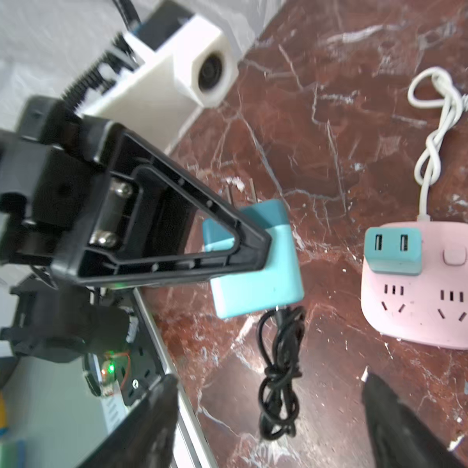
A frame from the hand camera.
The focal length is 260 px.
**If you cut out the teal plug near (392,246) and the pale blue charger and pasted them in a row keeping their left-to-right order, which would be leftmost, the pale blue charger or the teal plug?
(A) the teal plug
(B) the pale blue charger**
(B) the pale blue charger

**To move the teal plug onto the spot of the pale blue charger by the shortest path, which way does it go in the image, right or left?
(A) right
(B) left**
(B) left

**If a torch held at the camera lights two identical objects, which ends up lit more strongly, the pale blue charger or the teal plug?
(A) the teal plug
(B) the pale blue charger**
(B) the pale blue charger

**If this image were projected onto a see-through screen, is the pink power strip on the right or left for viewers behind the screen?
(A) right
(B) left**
(B) left

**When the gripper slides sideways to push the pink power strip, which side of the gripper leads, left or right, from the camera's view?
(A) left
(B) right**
(B) right

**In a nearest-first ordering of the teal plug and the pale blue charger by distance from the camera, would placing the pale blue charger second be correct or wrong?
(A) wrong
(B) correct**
(A) wrong

